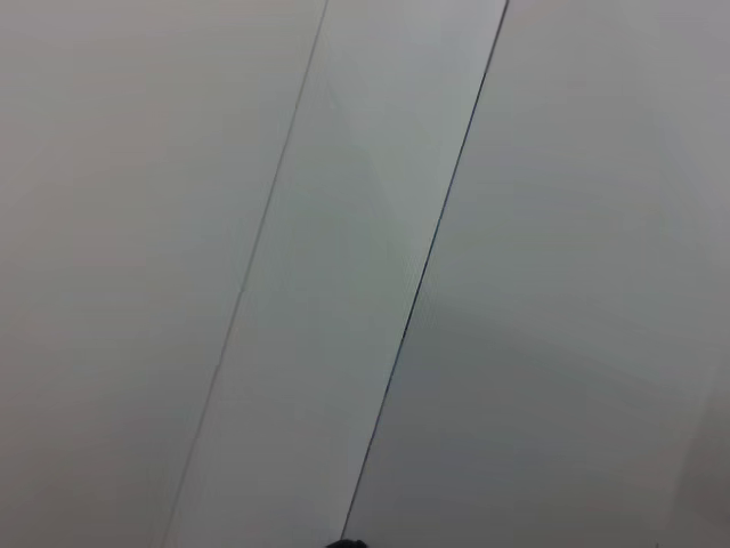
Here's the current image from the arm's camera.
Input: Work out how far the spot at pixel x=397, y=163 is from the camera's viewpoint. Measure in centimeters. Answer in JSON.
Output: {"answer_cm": 83.6}
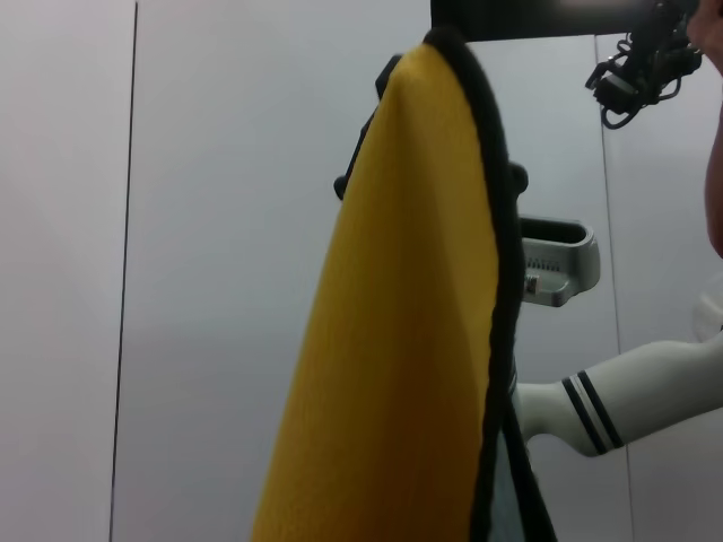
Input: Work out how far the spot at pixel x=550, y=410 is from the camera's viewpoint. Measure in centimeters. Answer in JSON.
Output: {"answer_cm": 55.5}
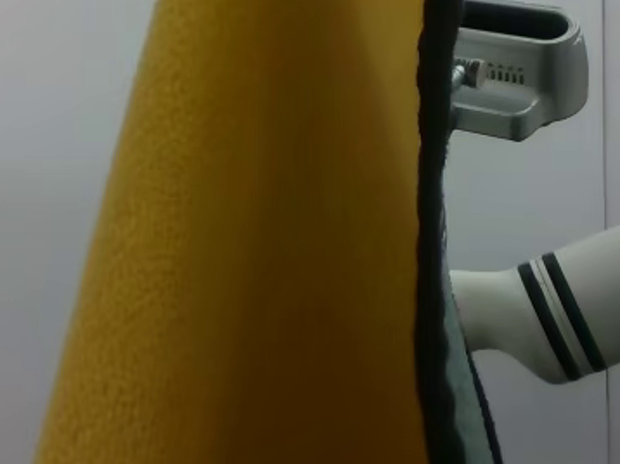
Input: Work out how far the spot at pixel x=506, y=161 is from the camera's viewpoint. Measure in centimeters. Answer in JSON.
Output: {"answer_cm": 116.2}
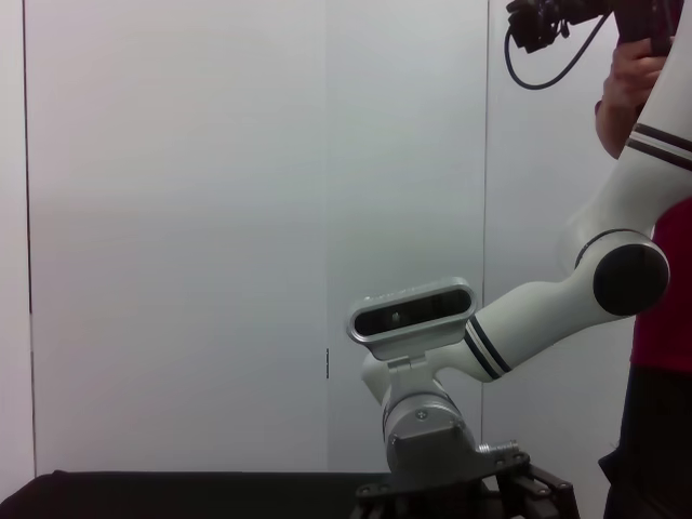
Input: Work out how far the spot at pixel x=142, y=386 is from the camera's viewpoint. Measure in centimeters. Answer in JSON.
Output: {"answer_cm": 87.5}
